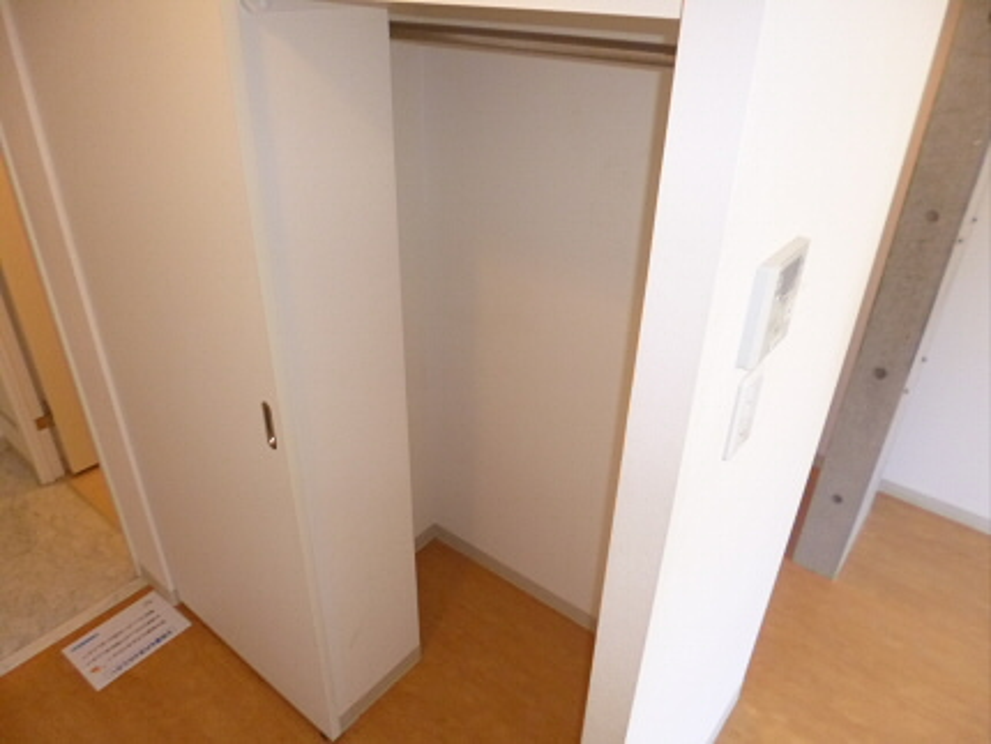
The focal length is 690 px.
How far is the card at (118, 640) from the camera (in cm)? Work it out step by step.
Opposite edges: (78, 672), (172, 605)
True span ≈ 35.4 cm
Apparent span = √((172 - 78)² + (672 - 605)²) = 115 px
Depth = focal length × true span / apparent span = 690 × 35.4 / 115 = 212.4 cm
